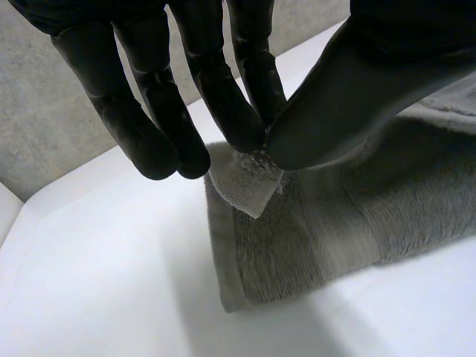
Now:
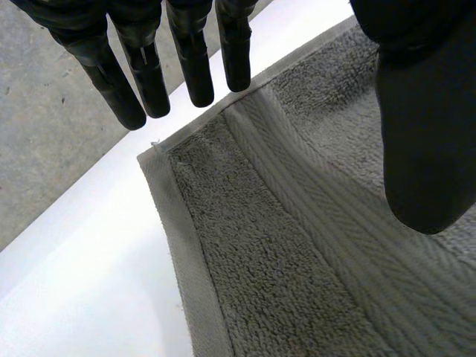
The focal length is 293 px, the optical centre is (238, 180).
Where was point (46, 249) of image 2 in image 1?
[118, 171]
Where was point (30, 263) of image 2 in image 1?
[105, 177]
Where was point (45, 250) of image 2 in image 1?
[117, 171]
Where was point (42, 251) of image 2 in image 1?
[114, 171]
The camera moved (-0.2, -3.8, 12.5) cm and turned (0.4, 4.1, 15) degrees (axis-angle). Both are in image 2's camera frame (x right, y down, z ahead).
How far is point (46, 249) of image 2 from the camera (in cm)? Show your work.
Same point in image 1: (118, 171)
Lens distortion: small
With the camera's turn undone = (118, 171) rotated by (-0.4, -4.1, -15) degrees = (95, 208)
Parallax in x = 95 - 46 = 49 px
Pixels from centre = 95 - 238 = -143 px
Depth = (focal length * move right - pixels from centre * move ahead) / parallax = (293 * (-0.2) - (-143) * 12.5) / 49 = (-58.6 - (-1787.5)) / 49 = 1728.9 / 49 = 35.3 cm
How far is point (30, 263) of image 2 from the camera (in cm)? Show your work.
Same point in image 1: (105, 177)
Lens distortion: small
With the camera's turn undone = (105, 177) rotated by (-0.4, -4.1, -15) degrees = (83, 218)
Parallax in x = 83 - 30 = 53 px
Pixels from centre = 83 - 238 = -155 px
Depth = (focal length * move right - pixels from centre * move ahead) / parallax = (293 * (-0.2) - (-155) * 12.5) / 53 = (-58.6 - (-1937.5)) / 53 = 1878.9 / 53 = 35.5 cm
